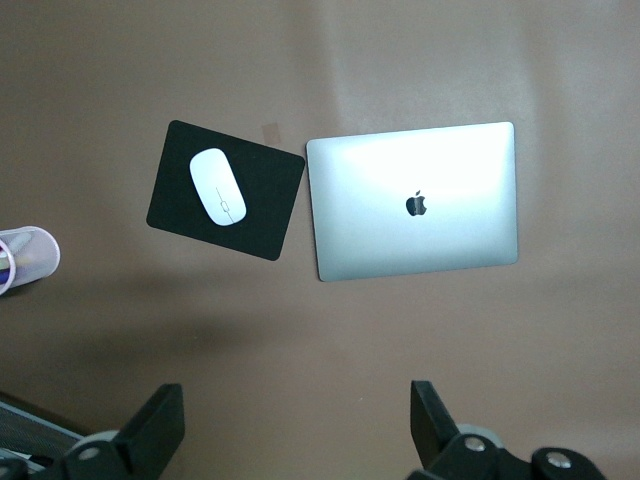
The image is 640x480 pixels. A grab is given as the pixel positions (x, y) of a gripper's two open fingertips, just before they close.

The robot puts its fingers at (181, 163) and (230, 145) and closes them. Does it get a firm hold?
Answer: No

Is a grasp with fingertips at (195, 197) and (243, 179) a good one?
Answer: Yes

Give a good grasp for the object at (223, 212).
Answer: [[195, 197], [243, 178]]

